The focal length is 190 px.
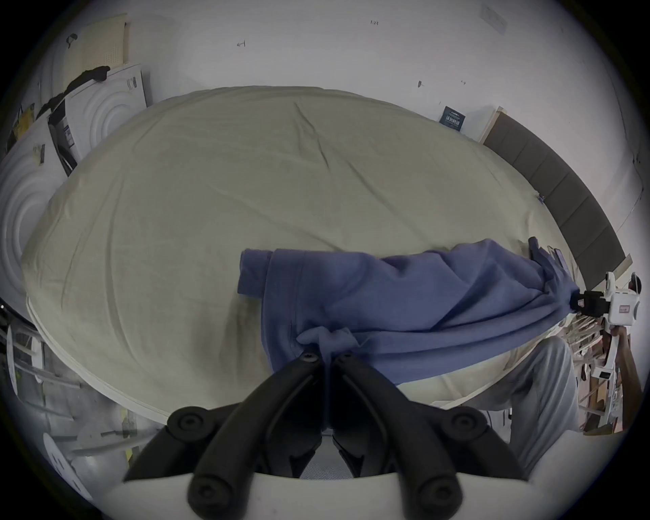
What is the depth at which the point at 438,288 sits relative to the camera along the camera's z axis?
0.442 feet

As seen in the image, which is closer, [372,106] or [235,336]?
[235,336]

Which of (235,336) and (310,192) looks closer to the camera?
(235,336)

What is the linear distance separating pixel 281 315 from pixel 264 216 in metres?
0.11

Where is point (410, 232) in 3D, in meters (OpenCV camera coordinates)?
(0.099, -0.034, 0.209)

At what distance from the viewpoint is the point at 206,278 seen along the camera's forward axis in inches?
5.54

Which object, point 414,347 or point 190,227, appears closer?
point 414,347

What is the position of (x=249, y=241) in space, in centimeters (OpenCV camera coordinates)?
(-6.9, -1.8, 16.6)

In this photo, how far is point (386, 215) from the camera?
0.709 feet

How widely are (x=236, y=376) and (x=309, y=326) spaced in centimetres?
6.5

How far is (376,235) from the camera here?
0.645 ft

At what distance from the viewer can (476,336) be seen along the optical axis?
12.2cm

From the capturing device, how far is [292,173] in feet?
0.75

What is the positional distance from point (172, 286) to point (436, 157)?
0.54m

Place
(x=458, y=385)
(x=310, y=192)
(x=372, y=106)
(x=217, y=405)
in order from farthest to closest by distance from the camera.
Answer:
(x=372, y=106) > (x=310, y=192) > (x=458, y=385) > (x=217, y=405)

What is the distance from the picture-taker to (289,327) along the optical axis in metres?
0.12

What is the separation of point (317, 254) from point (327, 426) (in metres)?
0.11

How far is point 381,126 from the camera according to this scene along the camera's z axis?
409 millimetres

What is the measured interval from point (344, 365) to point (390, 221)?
17.5 centimetres

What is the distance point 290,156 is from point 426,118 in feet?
2.99

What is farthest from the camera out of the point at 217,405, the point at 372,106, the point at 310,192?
the point at 372,106

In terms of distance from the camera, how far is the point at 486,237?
0.24 metres

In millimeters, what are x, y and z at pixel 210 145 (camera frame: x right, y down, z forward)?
(-195, -195, 250)
